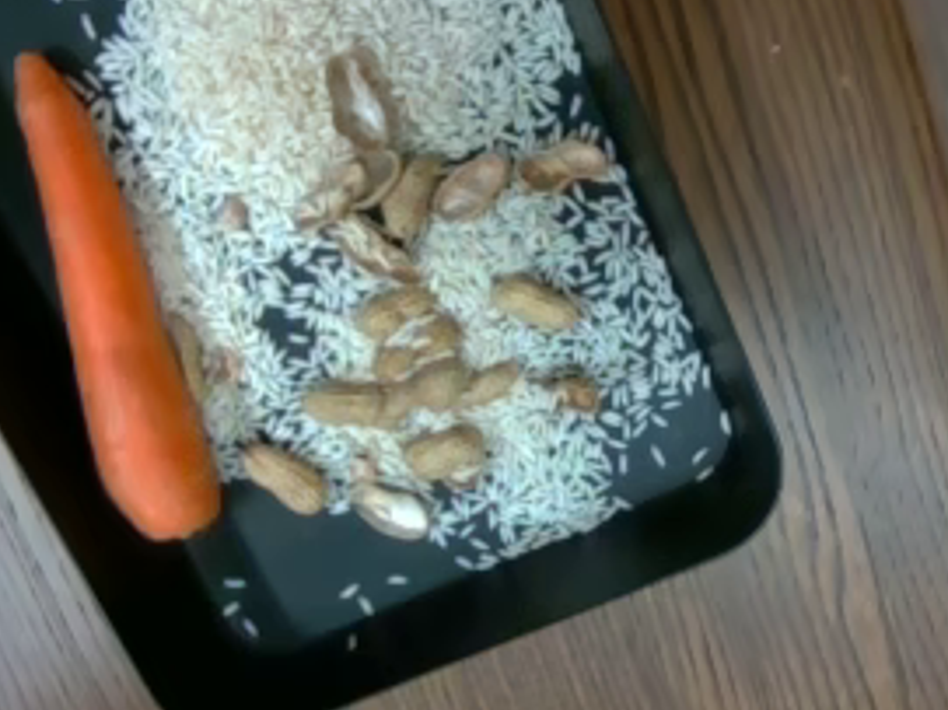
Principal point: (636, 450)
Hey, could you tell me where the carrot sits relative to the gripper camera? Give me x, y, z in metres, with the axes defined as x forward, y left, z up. (0.308, 0.133, 0.007)
